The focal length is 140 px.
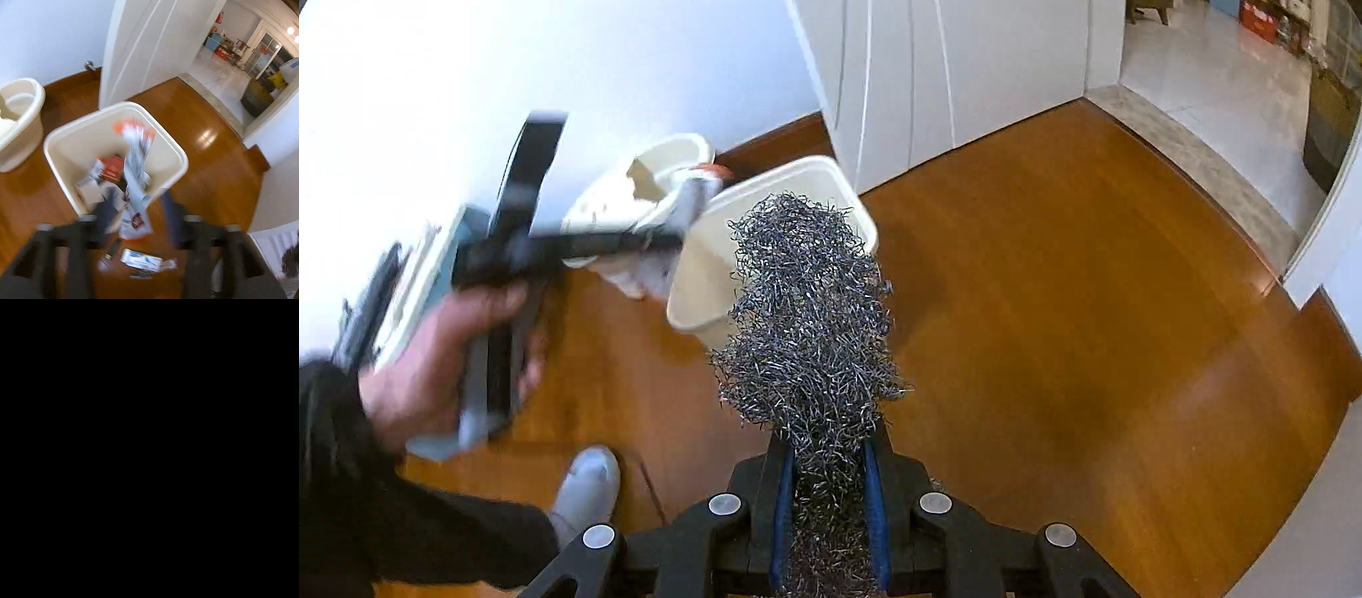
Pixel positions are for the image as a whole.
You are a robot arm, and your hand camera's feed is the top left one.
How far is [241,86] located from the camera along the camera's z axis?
1956mm

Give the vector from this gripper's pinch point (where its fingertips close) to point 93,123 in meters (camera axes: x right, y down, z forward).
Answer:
(-0.113, -0.099, 0.168)

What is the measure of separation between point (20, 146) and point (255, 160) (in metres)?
1.398

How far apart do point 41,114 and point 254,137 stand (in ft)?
4.303

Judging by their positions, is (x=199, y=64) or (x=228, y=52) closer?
(x=199, y=64)

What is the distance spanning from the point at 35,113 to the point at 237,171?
1019 millimetres

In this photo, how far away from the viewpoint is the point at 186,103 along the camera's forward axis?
2.940ft

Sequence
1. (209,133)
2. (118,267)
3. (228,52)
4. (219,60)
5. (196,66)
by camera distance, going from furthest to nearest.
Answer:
(228,52)
(219,60)
(196,66)
(209,133)
(118,267)

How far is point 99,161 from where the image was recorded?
17.18 inches

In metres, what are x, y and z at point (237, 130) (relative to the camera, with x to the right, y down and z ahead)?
(0.712, -0.156, 0.979)

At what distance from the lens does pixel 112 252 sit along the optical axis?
360 mm

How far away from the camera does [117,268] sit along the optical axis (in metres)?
0.333

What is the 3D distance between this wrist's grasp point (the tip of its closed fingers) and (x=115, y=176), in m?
0.318

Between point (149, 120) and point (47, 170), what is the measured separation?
0.404 meters

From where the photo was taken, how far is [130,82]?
0.613 metres

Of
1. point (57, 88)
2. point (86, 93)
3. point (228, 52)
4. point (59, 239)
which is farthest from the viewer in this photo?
point (228, 52)

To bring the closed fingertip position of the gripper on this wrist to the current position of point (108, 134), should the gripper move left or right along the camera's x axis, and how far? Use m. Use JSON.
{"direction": "left", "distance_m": 0.101}

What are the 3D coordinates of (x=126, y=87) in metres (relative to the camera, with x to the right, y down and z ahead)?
(-0.101, -0.295, 0.618)

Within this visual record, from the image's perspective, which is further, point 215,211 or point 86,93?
point 86,93

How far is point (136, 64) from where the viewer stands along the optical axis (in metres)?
0.530

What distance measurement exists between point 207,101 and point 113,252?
3.712ft

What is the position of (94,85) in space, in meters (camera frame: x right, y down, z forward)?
(-0.305, -0.370, 0.707)

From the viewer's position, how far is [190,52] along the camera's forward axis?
0.888 meters

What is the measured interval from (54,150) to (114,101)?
45.2 cm

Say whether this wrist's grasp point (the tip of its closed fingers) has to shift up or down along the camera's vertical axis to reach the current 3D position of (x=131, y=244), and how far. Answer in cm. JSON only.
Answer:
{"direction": "down", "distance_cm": 27.6}

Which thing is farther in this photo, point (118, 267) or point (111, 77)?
point (111, 77)

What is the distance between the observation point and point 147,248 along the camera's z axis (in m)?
0.402
